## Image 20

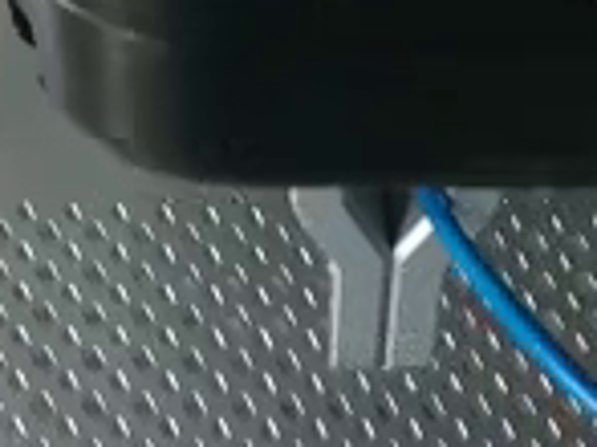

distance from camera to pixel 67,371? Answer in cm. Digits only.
49.4

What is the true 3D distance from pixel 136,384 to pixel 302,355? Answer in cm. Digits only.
7.0

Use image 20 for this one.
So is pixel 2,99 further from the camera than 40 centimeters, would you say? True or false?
True.

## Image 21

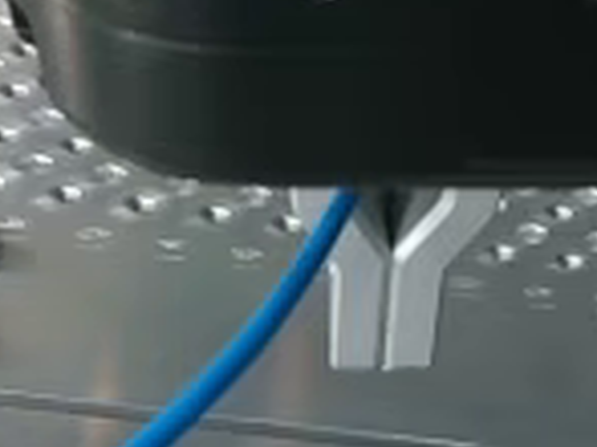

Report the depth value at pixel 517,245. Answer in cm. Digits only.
34.4

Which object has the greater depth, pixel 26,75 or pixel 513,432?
pixel 26,75

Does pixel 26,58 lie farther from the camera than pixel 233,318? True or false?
True.

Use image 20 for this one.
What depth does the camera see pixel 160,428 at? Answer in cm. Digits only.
49.0

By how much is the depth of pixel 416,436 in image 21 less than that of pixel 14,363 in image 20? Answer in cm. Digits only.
20.5

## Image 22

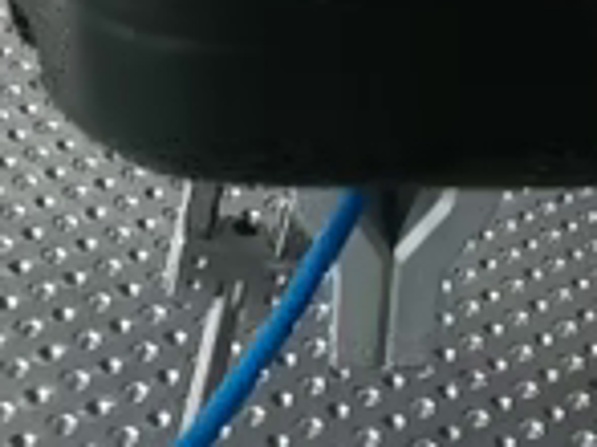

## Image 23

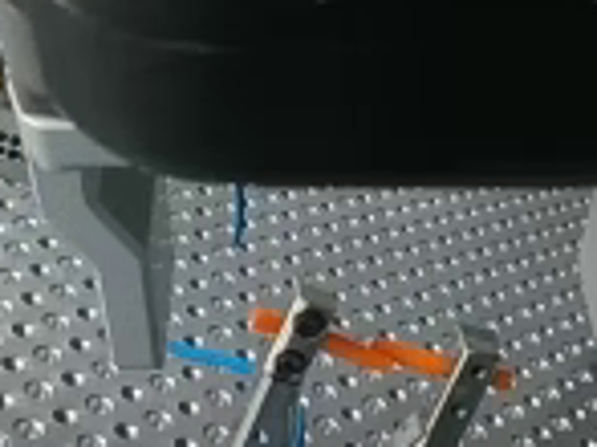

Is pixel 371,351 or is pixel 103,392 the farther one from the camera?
pixel 103,392

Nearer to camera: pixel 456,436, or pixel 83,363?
pixel 456,436

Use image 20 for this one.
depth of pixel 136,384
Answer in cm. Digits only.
49.6

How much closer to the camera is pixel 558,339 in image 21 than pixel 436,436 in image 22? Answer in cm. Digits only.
10.3

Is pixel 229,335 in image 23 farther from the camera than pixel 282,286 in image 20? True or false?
False.

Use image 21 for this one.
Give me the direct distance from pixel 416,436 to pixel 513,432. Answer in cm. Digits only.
2.5

